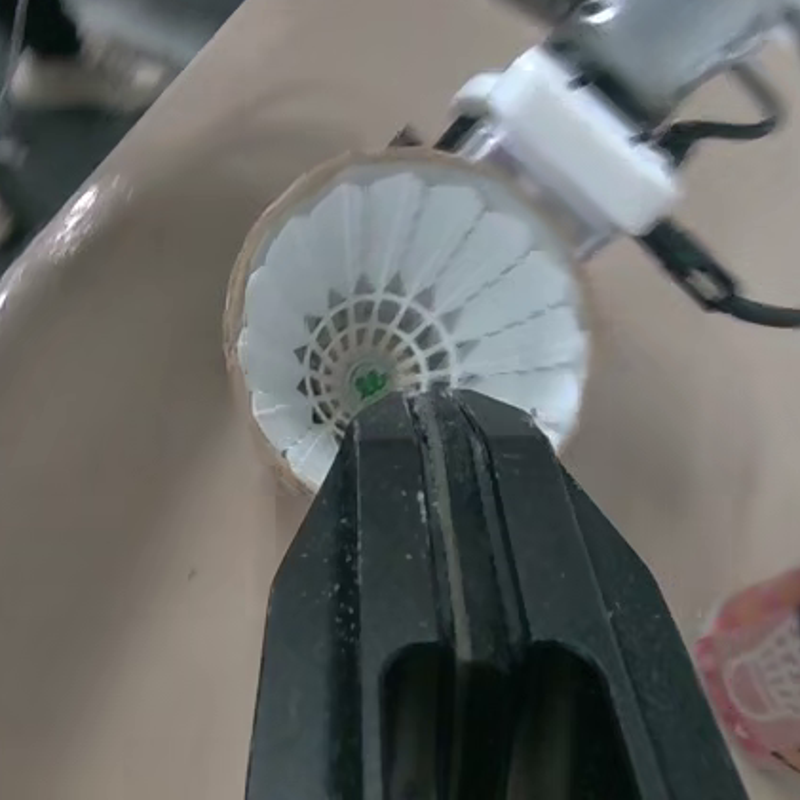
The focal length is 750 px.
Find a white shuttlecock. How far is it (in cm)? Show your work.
Location: (407, 276)
Endpoints: (234, 342), (575, 281)
Span in pixels = √((575 − 234)² + (342 − 281)²) = 346 px
True span ≈ 7.0 cm
Distance = focal length × true span / span in pixels = 750 × 7.0 / 346 = 15.2 cm
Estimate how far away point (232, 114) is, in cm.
34.1
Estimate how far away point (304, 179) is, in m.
0.152
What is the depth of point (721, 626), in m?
0.254
